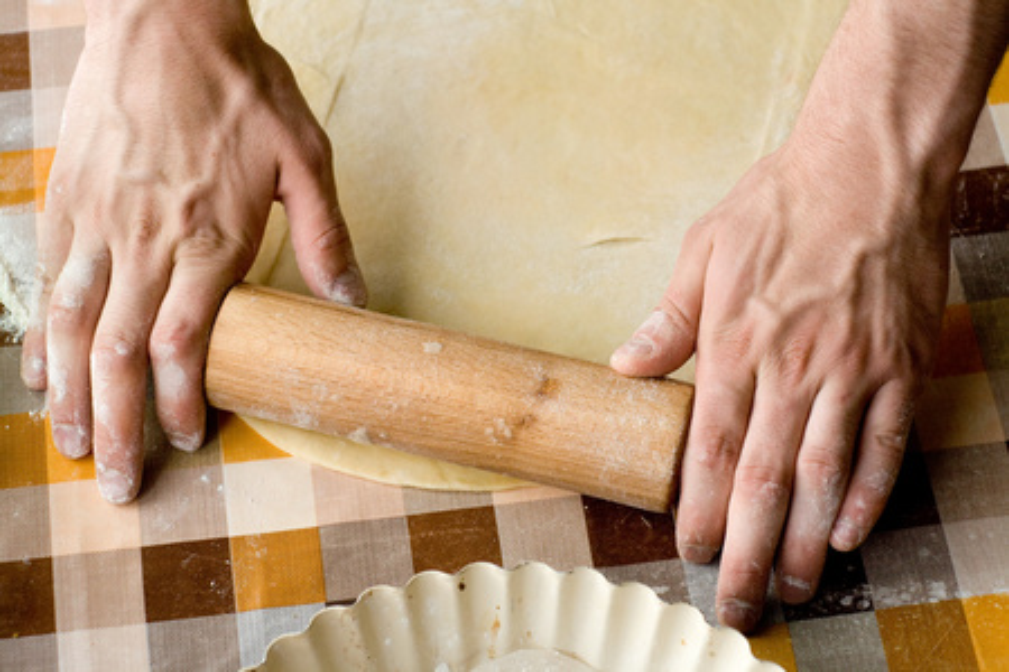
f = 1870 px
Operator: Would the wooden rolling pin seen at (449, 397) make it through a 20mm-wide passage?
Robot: No
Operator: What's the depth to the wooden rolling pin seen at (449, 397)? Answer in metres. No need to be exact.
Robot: It's roughly 0.71m from the lens.
